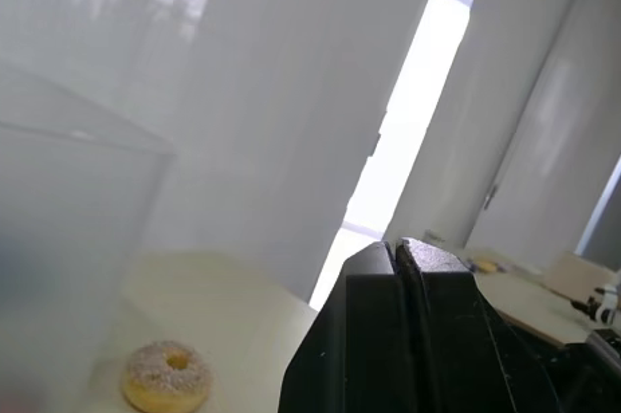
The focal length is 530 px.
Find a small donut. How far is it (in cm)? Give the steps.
Position in the image: (166, 378)
Endpoints: (122, 379), (209, 379)
Size in pixels = 209 - 122 = 87 px
Physical size: about 7.4 cm
Depth = focal length * physical size / size in pixels = 530 * 7.4 / 87 = 45.1 cm
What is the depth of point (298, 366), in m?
0.067
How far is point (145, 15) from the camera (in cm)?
78.1
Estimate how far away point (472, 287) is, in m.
0.076
